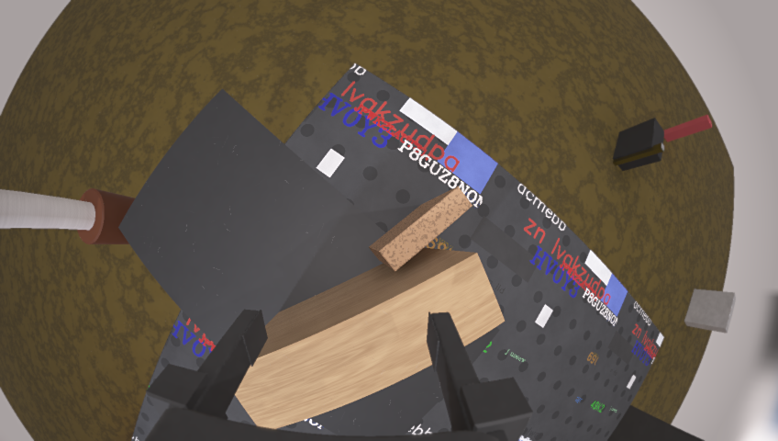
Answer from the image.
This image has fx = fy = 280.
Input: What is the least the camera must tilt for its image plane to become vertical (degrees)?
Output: 81
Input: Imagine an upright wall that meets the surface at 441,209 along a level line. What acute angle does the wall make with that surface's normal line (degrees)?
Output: 0
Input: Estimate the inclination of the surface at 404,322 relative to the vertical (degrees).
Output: 90
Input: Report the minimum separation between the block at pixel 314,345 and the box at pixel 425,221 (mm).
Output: 6
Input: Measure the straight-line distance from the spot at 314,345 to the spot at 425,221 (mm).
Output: 126
